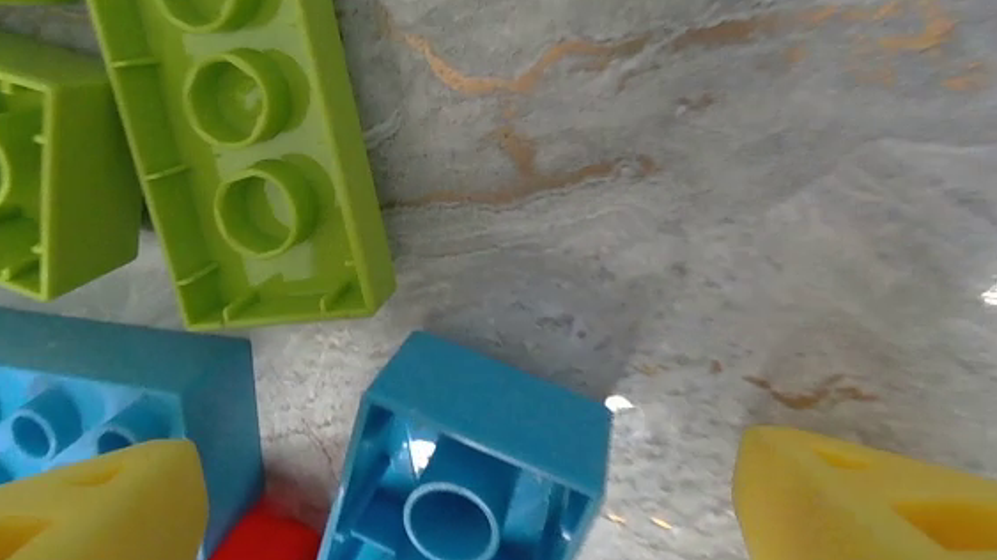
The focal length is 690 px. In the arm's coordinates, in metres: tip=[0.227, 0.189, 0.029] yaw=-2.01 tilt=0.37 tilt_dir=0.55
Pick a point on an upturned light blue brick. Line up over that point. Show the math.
Upturned light blue brick: at (468, 490)
Where the gripper would land: (469, 466)
Error right in the picture ≈ 0.001 m
Error up in the picture ≈ 0.000 m
Picture right, in the arm's axes = (cos(yaw), sin(yaw)) = (cos(-2.01), sin(-2.01)) = (-0.425, -0.905)
Picture up, in the arm's axes = (-sin(yaw), cos(yaw)) = (0.905, -0.425)
Move = error right × picture right + error up × picture up = 0.001 × (-0.425, -0.905) + 0.000 × (0.905, -0.425) = (0.000, -0.001) m
Goal = tip + move = (0.227, 0.189) + (0.000, -0.001) = (0.227, 0.188) m
Distance to move = √(0.000² + (-0.001)²) = 0.001 m
Lined up before moving (within 0.02 m)? 0.001 < 0.02, so yes
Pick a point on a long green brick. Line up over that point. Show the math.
Long green brick: at (231, 80)
Where the gripper would land: (469, 466)
Error right in the picture ≈ -0.037 m
Error up in the picture ≈ 0.051 m
Picture right, in the arm's axes = (cos(yaw), sin(yaw)) = (cos(-2.01), sin(-2.01)) = (-0.425, -0.905)
Picture up, in the arm's axes = (-sin(yaw), cos(yaw)) = (0.905, -0.425)
Move = error right × picture right + error up × picture up = -0.037 × (-0.425, -0.905) + 0.051 × (0.905, -0.425) = (0.062, 0.012) m
Goal = tip + move = (0.227, 0.189) + (0.062, 0.012) = (0.289, 0.201) m
Distance to move = √(0.062² + 0.012²) = 0.063 m
Lined up before moving (within 0.02 m)? 0.063 ≥ 0.02, so no
